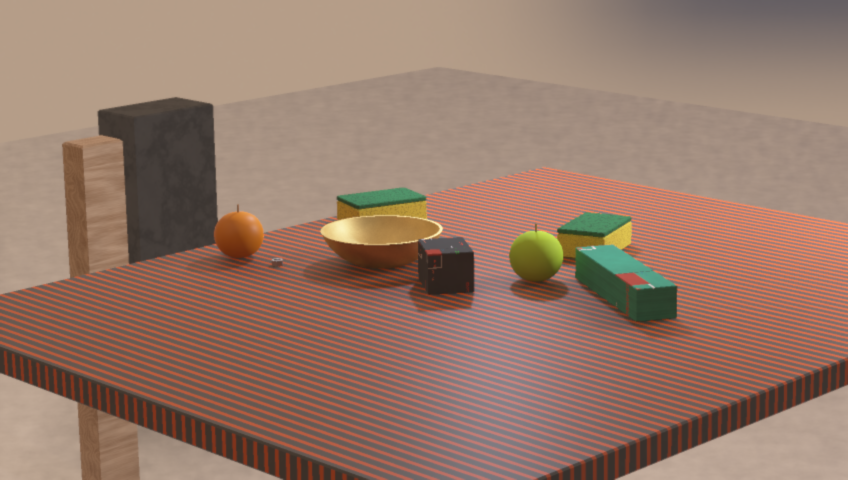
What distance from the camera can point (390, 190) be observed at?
8.646 ft

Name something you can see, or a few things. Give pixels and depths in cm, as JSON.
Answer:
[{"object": "sponge", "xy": [382, 204], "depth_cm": 257.1}]

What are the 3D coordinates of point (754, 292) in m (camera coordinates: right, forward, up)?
(0.371, 2.252, -0.059)

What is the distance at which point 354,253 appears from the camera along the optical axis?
2.345m

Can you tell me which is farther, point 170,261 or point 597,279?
point 170,261

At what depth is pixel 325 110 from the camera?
7.813 meters

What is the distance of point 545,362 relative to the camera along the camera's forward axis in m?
2.013

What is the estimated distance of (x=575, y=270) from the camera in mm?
2318

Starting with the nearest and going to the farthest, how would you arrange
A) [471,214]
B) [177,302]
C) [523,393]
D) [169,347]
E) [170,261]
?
[523,393] < [169,347] < [177,302] < [170,261] < [471,214]

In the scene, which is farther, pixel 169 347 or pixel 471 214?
pixel 471 214

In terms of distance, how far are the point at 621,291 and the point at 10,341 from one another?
65.5 cm

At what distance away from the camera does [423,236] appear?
2.434 metres

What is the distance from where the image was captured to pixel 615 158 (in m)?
6.857

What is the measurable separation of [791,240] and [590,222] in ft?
0.843

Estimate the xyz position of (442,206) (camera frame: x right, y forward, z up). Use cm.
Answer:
(2.5, 268.4, 4.5)

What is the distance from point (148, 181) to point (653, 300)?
299.4cm

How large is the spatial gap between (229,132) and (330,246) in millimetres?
5085

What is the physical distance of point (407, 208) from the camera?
2.589 meters
